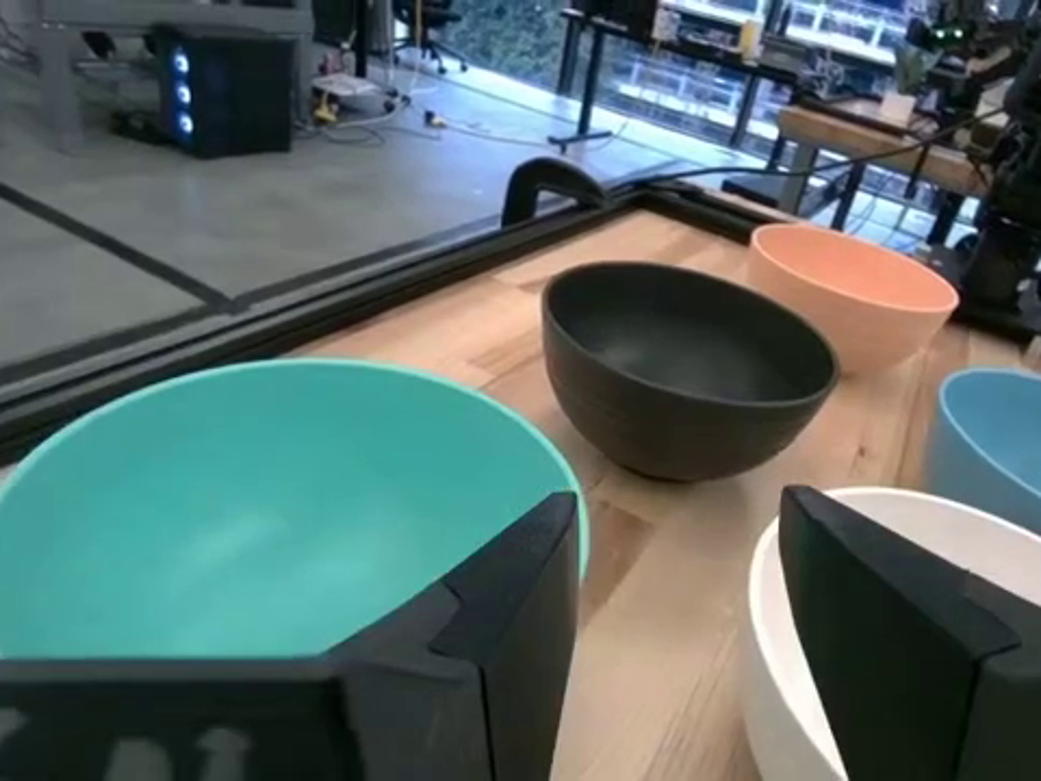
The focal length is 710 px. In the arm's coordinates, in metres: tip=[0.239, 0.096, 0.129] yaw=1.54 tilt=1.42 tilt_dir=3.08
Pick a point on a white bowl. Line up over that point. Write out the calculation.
White bowl: pixel (1018, 565)
Going straight down, the gripper lands: below the picture
Offset right in the picture ~ 0.157 m
Offset up in the picture ~ 0.107 m
Picture right, in the arm's axes = (cos(yaw), sin(yaw)) = (cos(1.54), sin(1.54)) = (0.031, 1.000)
Picture up, in the arm's axes = (-sin(yaw), cos(yaw)) = (-1.000, 0.031)
Move = offset right * picture right + offset up * picture up = 0.157 * (0.031, 1.000) + 0.107 * (-1.000, 0.031) = (-0.102, 0.160) m
New position = tip + move = (0.239, 0.096) + (-0.102, 0.160) = (0.137, 0.256) m
Length of the move = sqrt((-0.102)**2 + 0.160**2) = 0.190 m
Lined up before moving (within 0.02 m)? 0.190 >= 0.02, so no
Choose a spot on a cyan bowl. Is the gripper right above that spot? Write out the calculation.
Cyan bowl: pixel (259, 521)
Going straight down, the gripper lands: below the picture
Offset right in the picture ~ -0.109 m
Offset up in the picture ~ 0.101 m
Picture right, in the arm's axes = (cos(yaw), sin(yaw)) = (cos(1.54), sin(1.54)) = (0.031, 1.000)
Picture up, in the arm's axes = (-sin(yaw), cos(yaw)) = (-1.000, 0.031)
Move = offset right * picture right + offset up * picture up = -0.109 * (0.031, 1.000) + 0.101 * (-1.000, 0.031) = (-0.104, -0.106) m
New position = tip + move = (0.239, 0.096) + (-0.104, -0.106) = (0.135, -0.010) m
Length of the move = sqrt((-0.104)**2 + (-0.106)**2) = 0.148 m
Lined up (within 0.02 m)? 0.148 >= 0.02, so no
